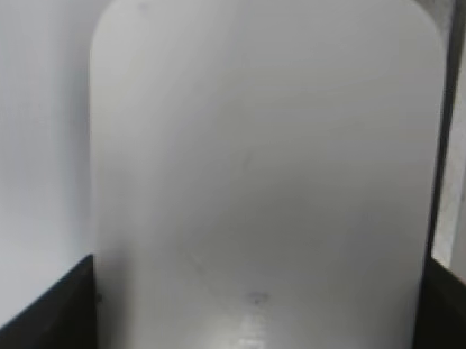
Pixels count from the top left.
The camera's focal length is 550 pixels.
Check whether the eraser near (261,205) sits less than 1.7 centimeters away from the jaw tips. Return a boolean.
false
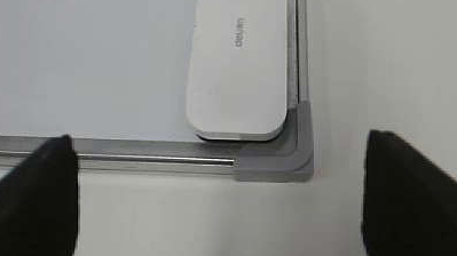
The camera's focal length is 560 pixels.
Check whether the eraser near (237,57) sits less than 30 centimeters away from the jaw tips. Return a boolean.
true
